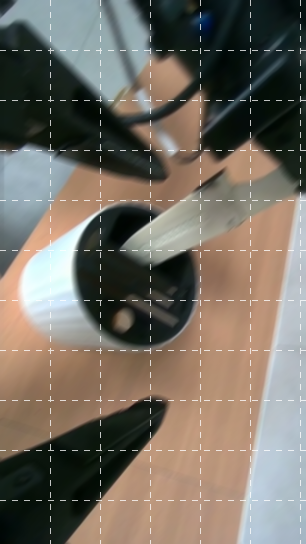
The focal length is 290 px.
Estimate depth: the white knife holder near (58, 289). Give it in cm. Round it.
29
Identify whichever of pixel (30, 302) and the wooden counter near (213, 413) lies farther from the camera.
wooden counter near (213, 413)
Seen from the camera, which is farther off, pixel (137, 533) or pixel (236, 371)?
pixel (236, 371)
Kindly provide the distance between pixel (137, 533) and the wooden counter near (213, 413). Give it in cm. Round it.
23
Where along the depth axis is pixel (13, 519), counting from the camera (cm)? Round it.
6
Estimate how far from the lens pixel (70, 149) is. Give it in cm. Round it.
9
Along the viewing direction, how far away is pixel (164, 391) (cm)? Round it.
51
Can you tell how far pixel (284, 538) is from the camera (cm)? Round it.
48
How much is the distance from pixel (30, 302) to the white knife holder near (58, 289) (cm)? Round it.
10
